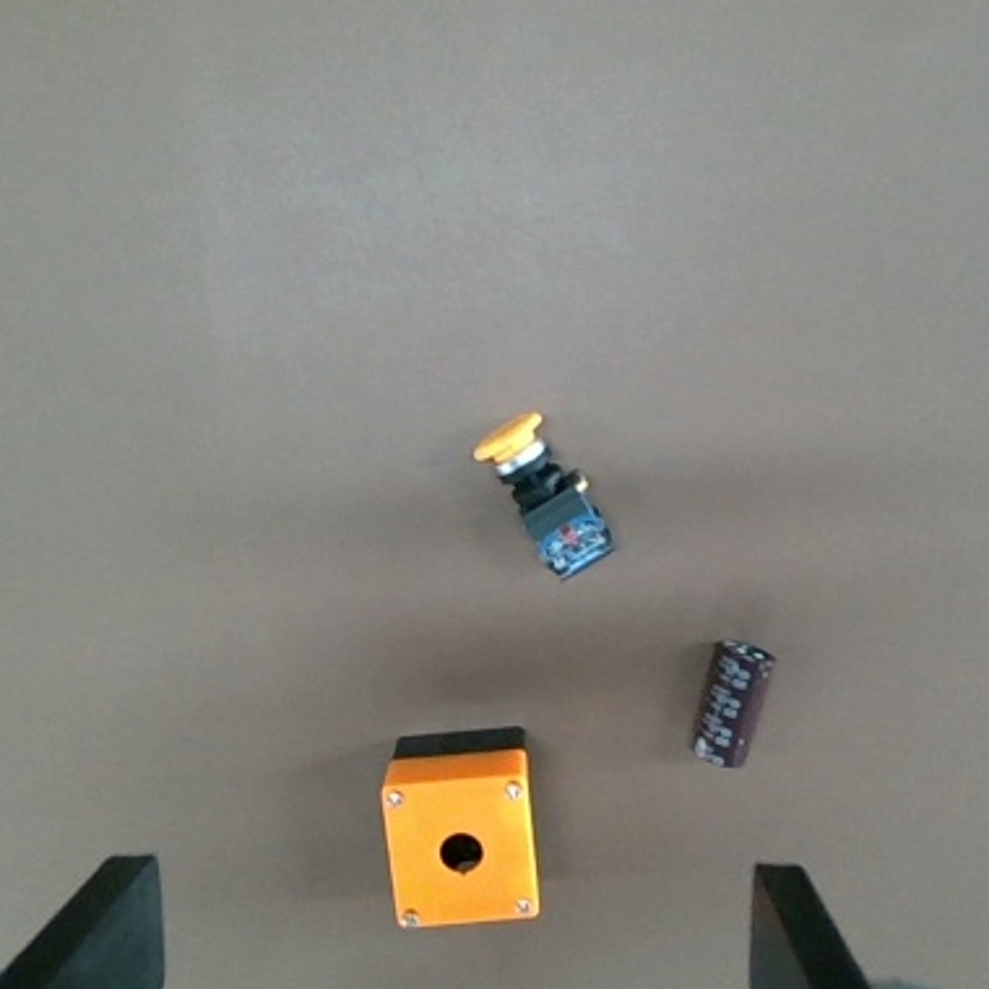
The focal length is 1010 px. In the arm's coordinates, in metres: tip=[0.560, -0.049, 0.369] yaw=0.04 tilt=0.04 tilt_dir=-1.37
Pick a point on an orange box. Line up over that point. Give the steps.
Orange box: at (459, 789)
Spot straight below the gripper: (499, 524)
Gap right in the image ≈ -0.021 m
Gap up in the image ≈ -0.122 m
Image right, in the arm's axes = (cos(yaw), sin(yaw)) = (cos(0.04), sin(0.04)) = (0.999, 0.040)
Image up, in the arm's axes = (-sin(yaw), cos(yaw)) = (-0.040, 0.999)
Move = gap right × image right + gap up × image up = -0.021 × (0.999, 0.040) + (-0.122) × (-0.040, 0.999) = (-0.016, -0.123) m
Target = tip + move = (0.560, -0.049) + (-0.016, -0.123) = (0.544, -0.172) m
Length of the move = √((-0.016)² + (-0.123)²) = 0.124 m
Lined up already (within 0.02 m)? 0.124 ≥ 0.02, so no
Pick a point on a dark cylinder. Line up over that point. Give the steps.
Dark cylinder: at (737, 680)
Spot straight below the gripper: (499, 524)
Gap right in the image ≈ 0.122 m
Gap up in the image ≈ -0.081 m
Image right, in the arm's axes = (cos(yaw), sin(yaw)) = (cos(0.04), sin(0.04)) = (0.999, 0.040)
Image up, in the arm's axes = (-sin(yaw), cos(yaw)) = (-0.040, 0.999)
Move = gap right × image right + gap up × image up = 0.122 × (0.999, 0.040) + (-0.081) × (-0.040, 0.999) = (0.125, -0.076) m
Target = tip + move = (0.560, -0.049) + (0.125, -0.076) = (0.685, -0.125) m
Length of the move = √(0.125² + (-0.076)²) = 0.146 m
Lined up already (within 0.02 m)? 0.146 ≥ 0.02, so no
